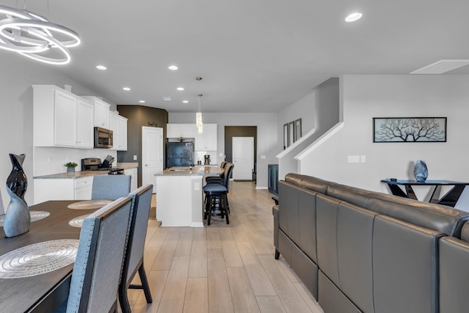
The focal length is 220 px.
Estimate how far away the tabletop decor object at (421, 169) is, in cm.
373.6
